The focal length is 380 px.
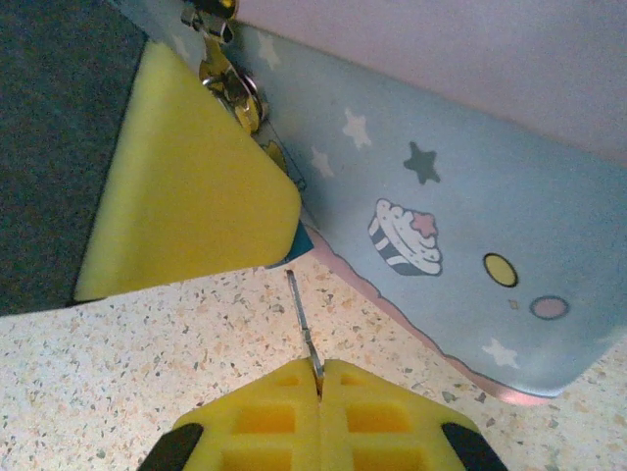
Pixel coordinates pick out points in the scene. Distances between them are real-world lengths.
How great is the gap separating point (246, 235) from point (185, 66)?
2.8 centimetres

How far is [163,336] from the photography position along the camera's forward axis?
0.171 meters

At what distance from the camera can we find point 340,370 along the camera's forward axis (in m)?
0.084

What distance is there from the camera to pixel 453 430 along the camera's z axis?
0.062 metres

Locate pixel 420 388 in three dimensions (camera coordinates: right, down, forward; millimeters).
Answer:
(35, 50, 127)

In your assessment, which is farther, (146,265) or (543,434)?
(543,434)

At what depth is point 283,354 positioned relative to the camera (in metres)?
0.148

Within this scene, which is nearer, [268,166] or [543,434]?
[268,166]

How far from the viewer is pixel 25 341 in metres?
0.199

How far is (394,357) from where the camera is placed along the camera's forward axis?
0.441 feet

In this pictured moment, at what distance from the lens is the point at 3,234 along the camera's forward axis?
0.044m

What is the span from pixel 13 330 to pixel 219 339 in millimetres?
133

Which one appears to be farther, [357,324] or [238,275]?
[238,275]

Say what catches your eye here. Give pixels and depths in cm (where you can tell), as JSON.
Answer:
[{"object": "padlock", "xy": [302, 238], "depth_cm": 8.3}, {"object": "thin silvery key", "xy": [302, 319]}]

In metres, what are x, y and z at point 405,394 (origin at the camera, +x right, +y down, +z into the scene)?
(0.017, 0.030, 0.073)

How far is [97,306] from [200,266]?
6.48 inches

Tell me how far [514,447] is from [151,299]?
0.517 ft

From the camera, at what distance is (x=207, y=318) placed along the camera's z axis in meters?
0.167
